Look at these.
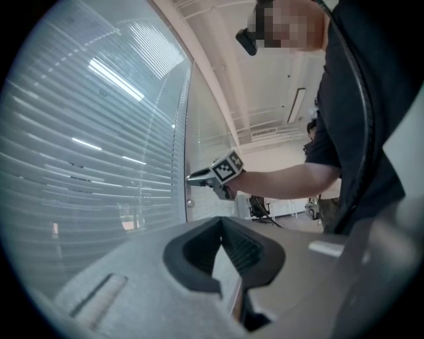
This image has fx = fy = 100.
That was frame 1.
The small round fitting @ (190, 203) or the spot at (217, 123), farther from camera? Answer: the spot at (217, 123)
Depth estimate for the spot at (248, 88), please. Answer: 1.9 m
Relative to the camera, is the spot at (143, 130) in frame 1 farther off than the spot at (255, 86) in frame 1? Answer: nope
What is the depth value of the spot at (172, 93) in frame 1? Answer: 0.4 m
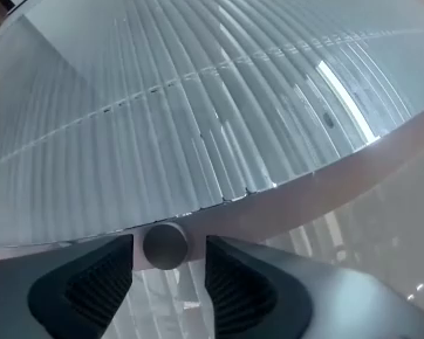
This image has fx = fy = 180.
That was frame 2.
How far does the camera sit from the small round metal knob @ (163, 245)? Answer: 0.1 m
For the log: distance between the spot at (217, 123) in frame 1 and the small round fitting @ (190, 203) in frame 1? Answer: 0.9 m
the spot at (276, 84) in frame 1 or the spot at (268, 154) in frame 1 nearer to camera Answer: the spot at (276, 84) in frame 1
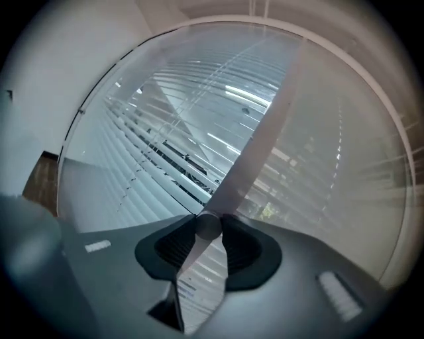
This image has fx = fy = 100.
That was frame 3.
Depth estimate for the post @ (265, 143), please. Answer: 0.1 m
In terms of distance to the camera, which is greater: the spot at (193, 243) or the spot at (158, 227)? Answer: the spot at (193, 243)
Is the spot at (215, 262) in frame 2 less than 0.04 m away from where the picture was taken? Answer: nope
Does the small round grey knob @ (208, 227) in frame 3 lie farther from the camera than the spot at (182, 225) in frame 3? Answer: yep
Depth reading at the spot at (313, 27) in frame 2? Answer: 0.2 m
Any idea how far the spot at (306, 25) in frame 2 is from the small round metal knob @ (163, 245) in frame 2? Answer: 0.3 m
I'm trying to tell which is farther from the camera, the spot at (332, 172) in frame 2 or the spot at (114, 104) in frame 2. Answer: the spot at (114, 104) in frame 2
